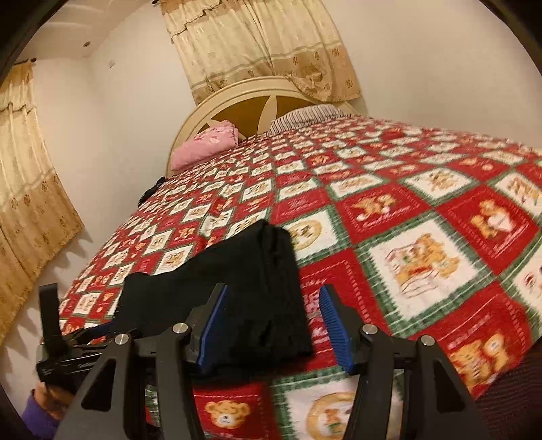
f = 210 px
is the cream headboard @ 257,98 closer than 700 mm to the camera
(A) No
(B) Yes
A
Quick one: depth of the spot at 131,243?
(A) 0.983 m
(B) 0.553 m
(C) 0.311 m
B
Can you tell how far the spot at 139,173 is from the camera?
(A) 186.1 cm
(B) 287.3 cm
A
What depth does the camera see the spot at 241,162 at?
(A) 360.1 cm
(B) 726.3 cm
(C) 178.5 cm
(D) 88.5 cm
D
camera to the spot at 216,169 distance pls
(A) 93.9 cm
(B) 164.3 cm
A
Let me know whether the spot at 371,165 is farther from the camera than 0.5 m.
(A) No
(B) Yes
A
